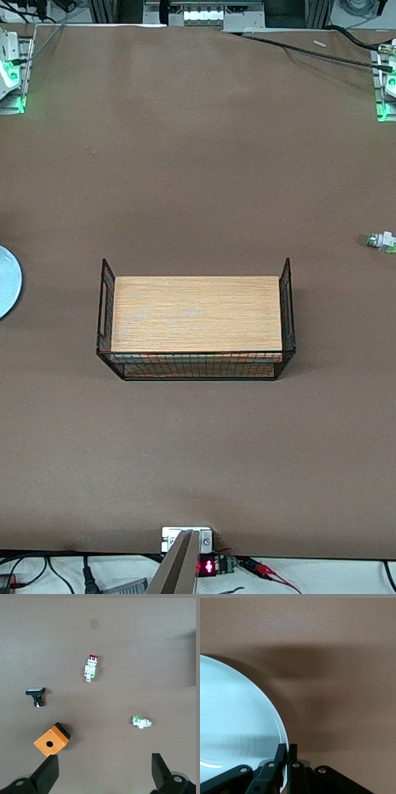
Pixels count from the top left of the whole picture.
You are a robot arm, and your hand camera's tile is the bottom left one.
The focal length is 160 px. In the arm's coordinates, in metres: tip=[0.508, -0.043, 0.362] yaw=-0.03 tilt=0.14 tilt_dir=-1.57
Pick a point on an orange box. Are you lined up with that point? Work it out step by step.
Orange box: pixel (52, 739)
Where the gripper would land: (112, 691)
Error right in the image ≈ -0.188 m
Error up in the image ≈ -0.137 m
Image right, in the arm's axes = (cos(yaw), sin(yaw)) = (cos(-0.03), sin(-0.03)) = (1.000, -0.030)
Image up, in the arm's axes = (-sin(yaw), cos(yaw)) = (0.030, 1.000)
Move = error right × image right + error up × image up = -0.188 × (1.000, -0.030) + (-0.137) × (0.030, 1.000) = (-0.192, -0.131) m
Target = tip + move = (0.508, -0.043) + (-0.192, -0.131) = (0.316, -0.174) m
Distance to move = √((-0.192)² + (-0.131)²) = 0.232 m
Lined up (within 0.02 m)? 0.232 ≥ 0.02, so no
